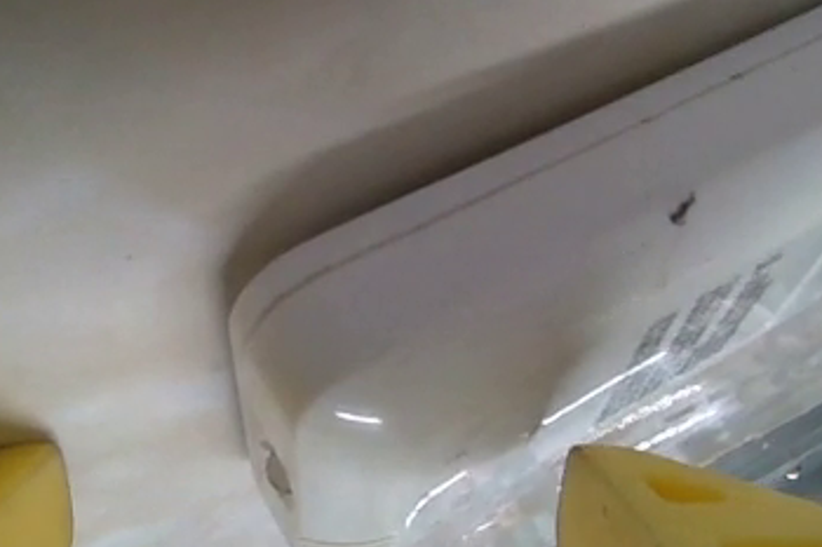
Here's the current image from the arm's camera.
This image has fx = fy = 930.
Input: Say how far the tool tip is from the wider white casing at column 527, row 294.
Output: 3.3 centimeters in a straight line.
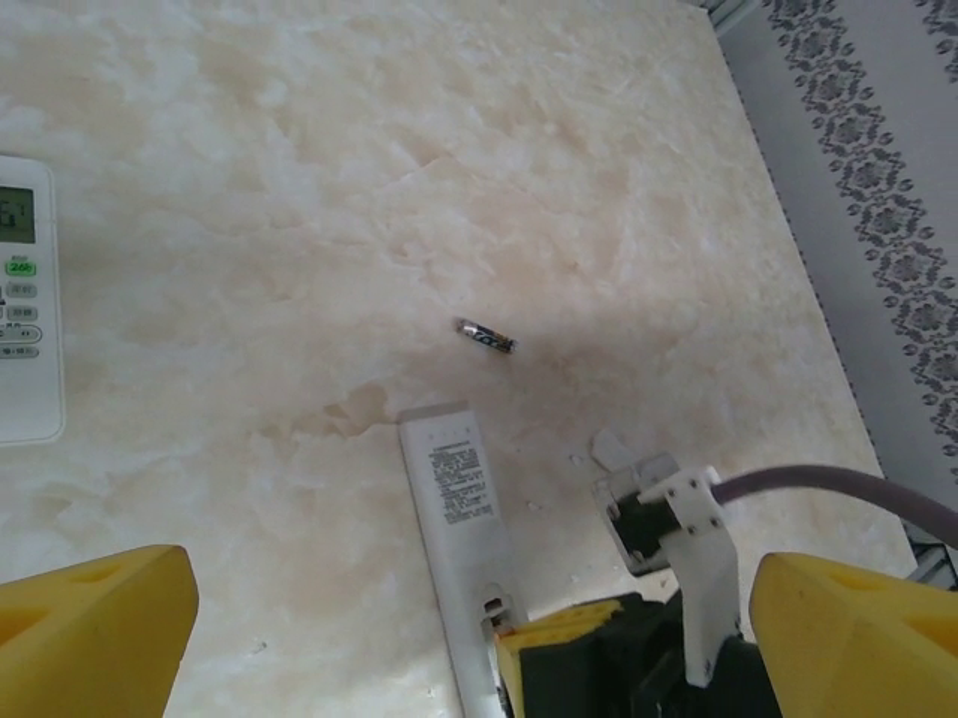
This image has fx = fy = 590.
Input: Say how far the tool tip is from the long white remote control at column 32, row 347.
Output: 24.3 centimeters in a straight line.
